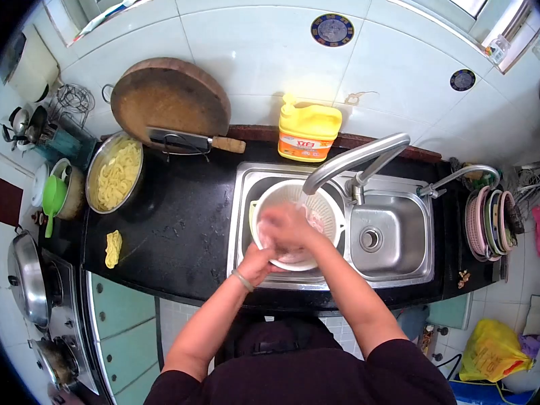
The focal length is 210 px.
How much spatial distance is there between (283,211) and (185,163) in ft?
1.277

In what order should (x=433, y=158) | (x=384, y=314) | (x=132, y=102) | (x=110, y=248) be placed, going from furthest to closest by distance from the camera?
1. (x=433, y=158)
2. (x=110, y=248)
3. (x=132, y=102)
4. (x=384, y=314)

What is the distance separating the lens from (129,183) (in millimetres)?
585

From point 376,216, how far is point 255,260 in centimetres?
58.8

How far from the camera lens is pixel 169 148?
0.579 metres

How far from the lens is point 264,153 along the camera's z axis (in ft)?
2.069

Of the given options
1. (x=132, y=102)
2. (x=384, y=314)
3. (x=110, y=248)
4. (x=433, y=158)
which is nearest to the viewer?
(x=384, y=314)

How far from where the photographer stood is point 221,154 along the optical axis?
63.3 cm

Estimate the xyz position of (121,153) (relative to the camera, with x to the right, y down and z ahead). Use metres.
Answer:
(-0.549, -0.179, 0.600)

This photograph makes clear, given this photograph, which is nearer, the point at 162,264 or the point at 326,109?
the point at 326,109

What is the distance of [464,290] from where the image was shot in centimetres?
47.5

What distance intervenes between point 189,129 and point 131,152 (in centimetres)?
29.6

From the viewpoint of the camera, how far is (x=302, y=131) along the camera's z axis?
0.470 meters

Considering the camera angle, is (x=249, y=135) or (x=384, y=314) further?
(x=249, y=135)

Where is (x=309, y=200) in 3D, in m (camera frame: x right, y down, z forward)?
(0.103, -0.004, 0.541)

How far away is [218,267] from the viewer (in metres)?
0.557

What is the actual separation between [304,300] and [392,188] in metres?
0.464

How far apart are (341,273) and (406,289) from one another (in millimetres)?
383

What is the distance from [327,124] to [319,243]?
10.56 inches

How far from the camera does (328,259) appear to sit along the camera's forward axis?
36.3cm

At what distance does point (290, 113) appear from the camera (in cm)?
44.8

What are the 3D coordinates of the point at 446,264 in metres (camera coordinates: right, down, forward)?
(0.623, 0.224, 0.513)
